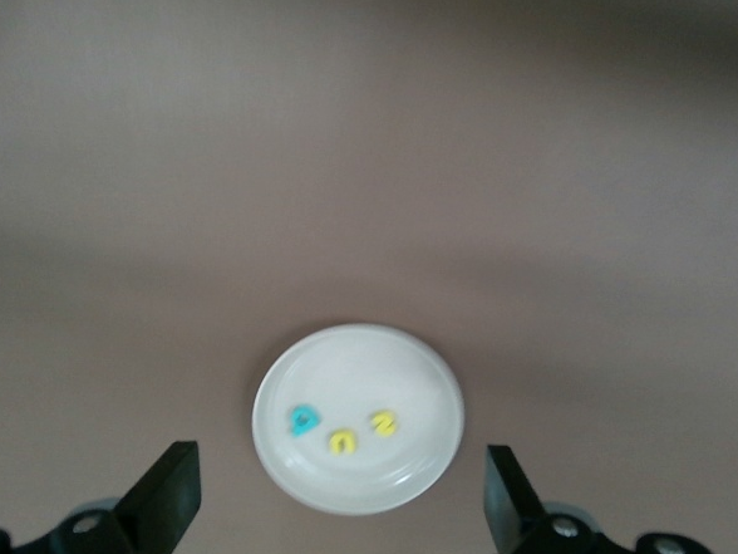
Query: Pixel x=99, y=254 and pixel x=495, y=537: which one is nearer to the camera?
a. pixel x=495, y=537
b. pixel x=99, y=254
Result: a
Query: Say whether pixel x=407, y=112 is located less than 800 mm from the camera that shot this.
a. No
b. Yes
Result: b
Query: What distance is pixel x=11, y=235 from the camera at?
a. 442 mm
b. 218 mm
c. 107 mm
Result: a
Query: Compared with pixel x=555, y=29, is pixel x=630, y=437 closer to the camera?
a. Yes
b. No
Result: b
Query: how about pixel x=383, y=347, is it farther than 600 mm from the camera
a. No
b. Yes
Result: a
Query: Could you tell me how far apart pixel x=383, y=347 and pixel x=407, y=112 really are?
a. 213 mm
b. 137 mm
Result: a
